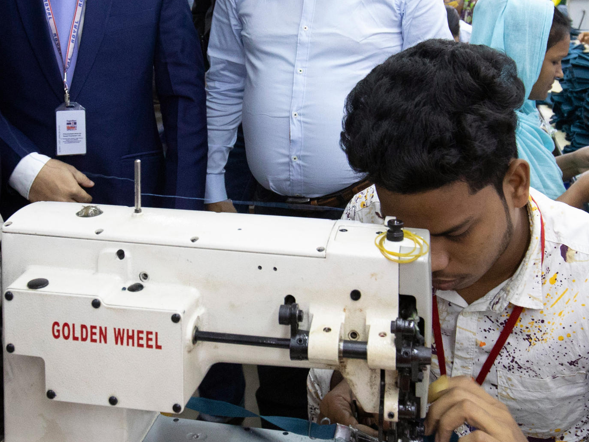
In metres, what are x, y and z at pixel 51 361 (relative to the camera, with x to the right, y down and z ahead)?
(-0.29, 0.17, 1.12)

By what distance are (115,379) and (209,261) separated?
18cm

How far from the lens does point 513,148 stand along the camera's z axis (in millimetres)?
1393

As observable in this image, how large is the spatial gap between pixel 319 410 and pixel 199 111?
895 mm

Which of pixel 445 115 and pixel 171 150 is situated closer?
pixel 445 115

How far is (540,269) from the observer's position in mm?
1438

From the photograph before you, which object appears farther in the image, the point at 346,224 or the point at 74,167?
the point at 74,167

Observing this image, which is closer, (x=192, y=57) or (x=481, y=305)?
(x=481, y=305)

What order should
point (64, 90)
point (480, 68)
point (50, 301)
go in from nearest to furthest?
point (50, 301) → point (480, 68) → point (64, 90)

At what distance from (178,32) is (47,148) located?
417mm

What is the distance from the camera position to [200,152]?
2268mm

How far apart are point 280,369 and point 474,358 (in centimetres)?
61

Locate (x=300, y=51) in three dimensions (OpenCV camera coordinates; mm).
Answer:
(12, -399, 2277)

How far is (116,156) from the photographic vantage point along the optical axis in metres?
2.06

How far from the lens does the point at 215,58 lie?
2454mm

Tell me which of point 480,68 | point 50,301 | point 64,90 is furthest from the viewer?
point 64,90

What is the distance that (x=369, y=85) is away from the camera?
53.7 inches

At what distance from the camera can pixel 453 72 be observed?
1340 millimetres

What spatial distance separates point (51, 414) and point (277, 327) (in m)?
0.29

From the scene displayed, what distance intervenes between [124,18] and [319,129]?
0.53m

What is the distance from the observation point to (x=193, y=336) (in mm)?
1138

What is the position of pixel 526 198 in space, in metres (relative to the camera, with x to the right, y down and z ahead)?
(0.32, -0.03, 1.45)

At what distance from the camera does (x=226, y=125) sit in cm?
248
